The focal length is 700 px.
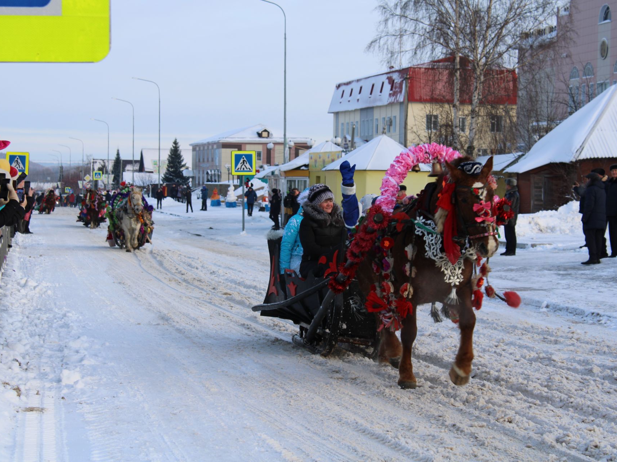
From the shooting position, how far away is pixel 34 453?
14.6 ft

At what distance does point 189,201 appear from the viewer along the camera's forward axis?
42825 millimetres

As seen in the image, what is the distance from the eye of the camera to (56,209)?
54283mm

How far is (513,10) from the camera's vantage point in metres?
28.9

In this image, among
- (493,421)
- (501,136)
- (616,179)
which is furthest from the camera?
(501,136)

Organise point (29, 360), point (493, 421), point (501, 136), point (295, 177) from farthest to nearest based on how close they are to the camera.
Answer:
point (501, 136) → point (295, 177) → point (29, 360) → point (493, 421)

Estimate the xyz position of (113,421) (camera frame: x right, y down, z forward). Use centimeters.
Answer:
(-142, 139, 510)

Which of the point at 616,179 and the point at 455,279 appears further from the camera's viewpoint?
the point at 616,179

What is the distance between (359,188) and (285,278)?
17.6 meters

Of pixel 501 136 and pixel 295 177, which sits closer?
pixel 295 177

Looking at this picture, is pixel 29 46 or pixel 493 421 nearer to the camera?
pixel 29 46

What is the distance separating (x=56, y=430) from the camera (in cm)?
489

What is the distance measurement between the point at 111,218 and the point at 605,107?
20.5 m

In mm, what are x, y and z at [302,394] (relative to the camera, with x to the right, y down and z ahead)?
(-51, 1362, 5851)

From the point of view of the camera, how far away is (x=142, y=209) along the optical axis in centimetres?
1857

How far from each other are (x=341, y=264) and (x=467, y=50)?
974 inches

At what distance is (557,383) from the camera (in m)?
5.94

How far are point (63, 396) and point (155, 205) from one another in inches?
2063

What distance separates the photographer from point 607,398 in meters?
5.52

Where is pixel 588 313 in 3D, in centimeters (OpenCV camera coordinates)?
(366, 109, 926)

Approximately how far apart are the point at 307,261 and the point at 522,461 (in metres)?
3.44

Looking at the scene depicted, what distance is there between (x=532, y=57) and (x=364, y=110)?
42.3m

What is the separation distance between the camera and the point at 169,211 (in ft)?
148
